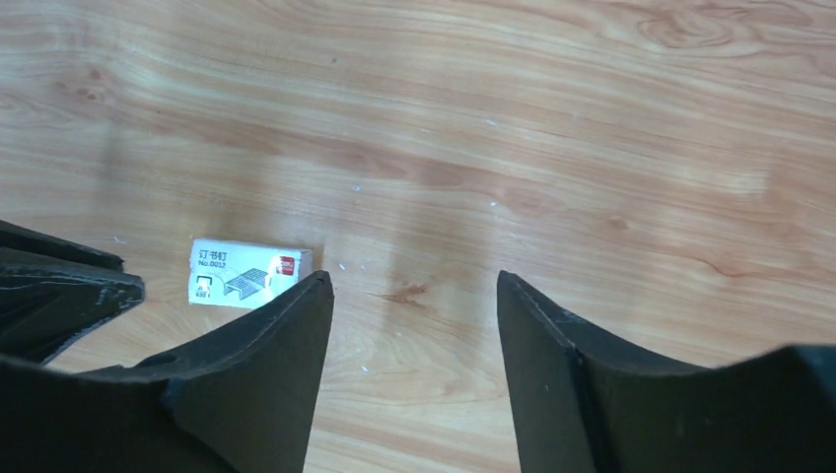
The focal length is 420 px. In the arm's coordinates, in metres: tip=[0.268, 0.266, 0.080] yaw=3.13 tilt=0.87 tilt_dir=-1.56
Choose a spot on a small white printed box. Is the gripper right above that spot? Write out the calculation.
Small white printed box: at (242, 273)
Spot straight below the gripper: (407, 268)
Gap right in the image ≈ -0.076 m
Gap up in the image ≈ -0.001 m
Image right, in the arm's axes = (cos(yaw), sin(yaw)) = (cos(3.13), sin(3.13)) = (-1.000, 0.012)
Image up, in the arm's axes = (-sin(yaw), cos(yaw)) = (-0.012, -1.000)
Move = gap right × image right + gap up × image up = -0.076 × (-1.000, 0.012) + (-0.001) × (-0.012, -1.000) = (0.076, 0.000) m
New position = tip + move = (0.268, 0.266) + (0.076, 0.000) = (0.344, 0.266) m
Distance to move = √(0.076² + 0.000²) = 0.076 m
Lined up (within 0.02 m)? 0.076 ≥ 0.02, so no
